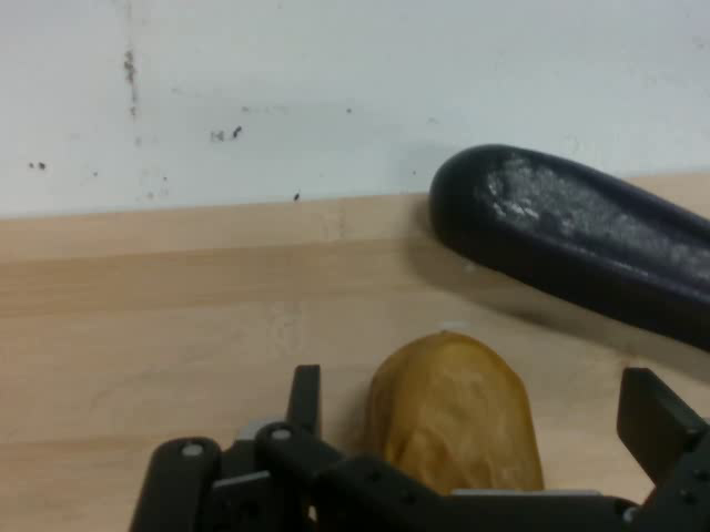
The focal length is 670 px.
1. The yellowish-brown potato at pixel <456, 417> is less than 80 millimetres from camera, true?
No.
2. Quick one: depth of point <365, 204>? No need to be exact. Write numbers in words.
Two hundred seventy-eight millimetres.
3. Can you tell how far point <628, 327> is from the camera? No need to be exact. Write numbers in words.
Two hundred fifty-nine millimetres.
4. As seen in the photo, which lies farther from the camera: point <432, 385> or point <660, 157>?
Point <660, 157>.
